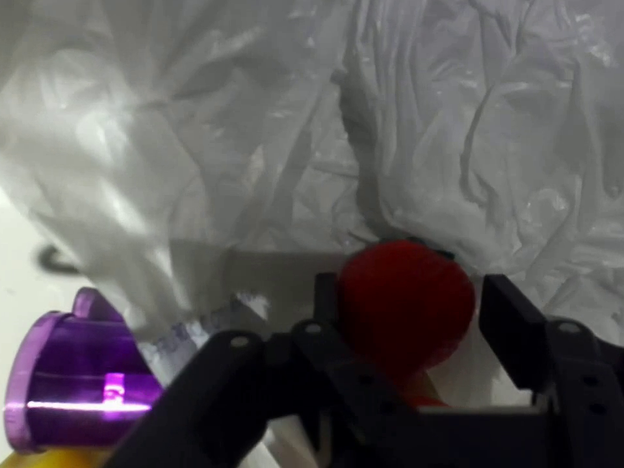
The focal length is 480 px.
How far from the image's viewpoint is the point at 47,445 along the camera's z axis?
0.149 metres

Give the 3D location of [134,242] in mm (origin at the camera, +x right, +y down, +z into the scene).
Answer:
(-51, 3, 138)

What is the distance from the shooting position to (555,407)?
91mm

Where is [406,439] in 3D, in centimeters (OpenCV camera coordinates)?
(1.5, 3.4, 7.7)

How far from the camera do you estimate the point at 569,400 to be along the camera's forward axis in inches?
3.46

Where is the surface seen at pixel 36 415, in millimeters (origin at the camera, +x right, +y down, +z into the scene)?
(-82, 54, 144)

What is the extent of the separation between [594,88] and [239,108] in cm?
12.1

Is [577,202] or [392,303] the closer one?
[392,303]

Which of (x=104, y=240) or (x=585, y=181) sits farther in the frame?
(x=585, y=181)

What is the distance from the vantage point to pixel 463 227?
0.174 meters

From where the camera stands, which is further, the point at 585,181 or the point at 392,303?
the point at 585,181

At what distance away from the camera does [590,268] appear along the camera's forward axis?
18.6 centimetres

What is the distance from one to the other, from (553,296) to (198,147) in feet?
0.484

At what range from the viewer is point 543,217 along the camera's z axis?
0.178 m

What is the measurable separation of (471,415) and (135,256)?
0.321ft

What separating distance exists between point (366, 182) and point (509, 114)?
0.180 ft

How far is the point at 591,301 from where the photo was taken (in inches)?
7.49

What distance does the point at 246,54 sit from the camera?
0.460 feet

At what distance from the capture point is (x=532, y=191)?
175 millimetres

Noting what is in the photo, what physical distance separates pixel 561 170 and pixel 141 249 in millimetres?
147

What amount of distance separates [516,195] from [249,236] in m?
0.099
